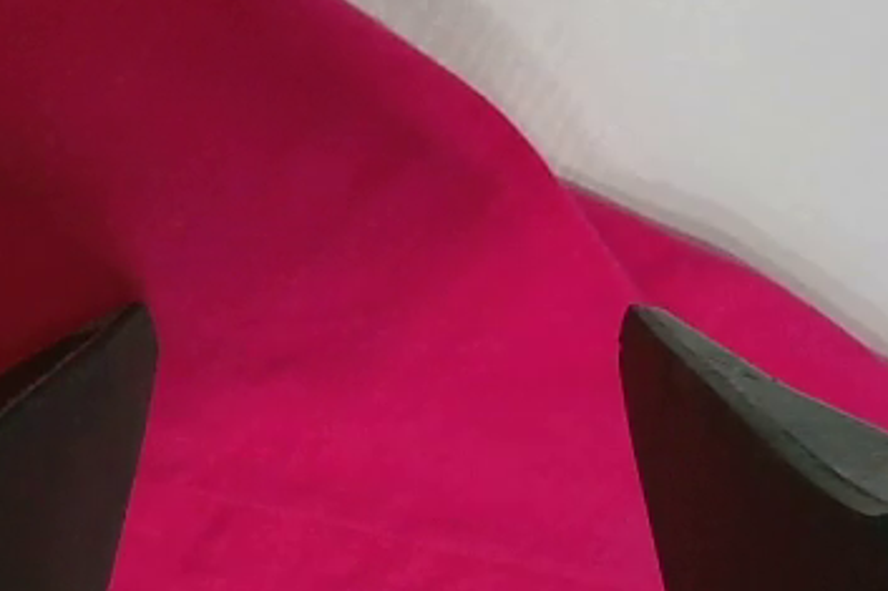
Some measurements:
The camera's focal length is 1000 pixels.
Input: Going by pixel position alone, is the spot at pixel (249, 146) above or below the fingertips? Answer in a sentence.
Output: In the camera image, the spot at pixel (249, 146) is above the fingertips.
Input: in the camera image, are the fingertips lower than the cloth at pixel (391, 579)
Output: No.
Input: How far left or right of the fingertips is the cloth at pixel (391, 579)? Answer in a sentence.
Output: The sideways correction needed to align the end effector with the cloth is 0.004 meters to the right.
